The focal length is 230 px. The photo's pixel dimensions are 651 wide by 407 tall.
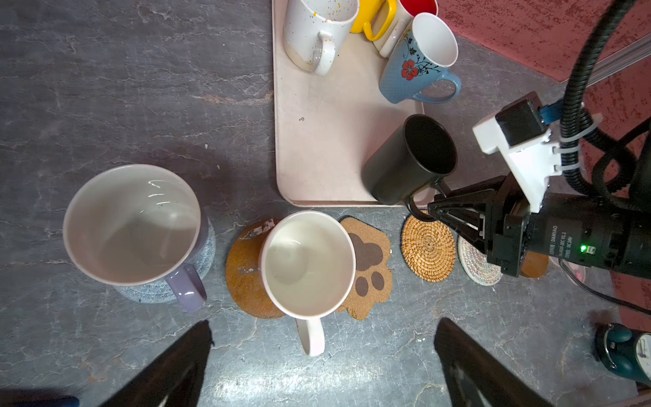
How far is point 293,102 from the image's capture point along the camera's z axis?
345 millimetres

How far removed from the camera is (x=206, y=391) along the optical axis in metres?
0.241

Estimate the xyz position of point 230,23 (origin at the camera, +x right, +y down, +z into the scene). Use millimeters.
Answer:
(-138, -248, 341)

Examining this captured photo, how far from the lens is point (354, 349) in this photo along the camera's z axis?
0.301 metres

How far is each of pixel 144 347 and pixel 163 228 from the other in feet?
0.371

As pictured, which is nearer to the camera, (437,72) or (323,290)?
(323,290)

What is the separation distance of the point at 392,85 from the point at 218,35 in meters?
0.273

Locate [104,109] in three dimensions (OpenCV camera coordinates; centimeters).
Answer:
(-25.3, -10.0, 26.5)

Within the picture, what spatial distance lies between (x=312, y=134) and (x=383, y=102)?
15.4cm

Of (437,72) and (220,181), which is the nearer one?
(220,181)

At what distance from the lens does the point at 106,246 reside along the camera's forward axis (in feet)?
0.635

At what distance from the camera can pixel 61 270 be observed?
0.733 ft

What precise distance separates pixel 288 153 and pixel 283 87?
99mm

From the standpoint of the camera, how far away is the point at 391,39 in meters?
0.367

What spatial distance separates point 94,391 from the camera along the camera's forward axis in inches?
8.40

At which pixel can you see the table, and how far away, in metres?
(105, 88), 0.270 metres

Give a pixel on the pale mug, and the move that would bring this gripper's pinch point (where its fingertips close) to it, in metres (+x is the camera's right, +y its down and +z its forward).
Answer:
(132, 226), offset (-0.194, -0.028, 0.139)

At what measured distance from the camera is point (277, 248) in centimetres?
27.7

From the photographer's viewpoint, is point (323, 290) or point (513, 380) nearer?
point (513, 380)
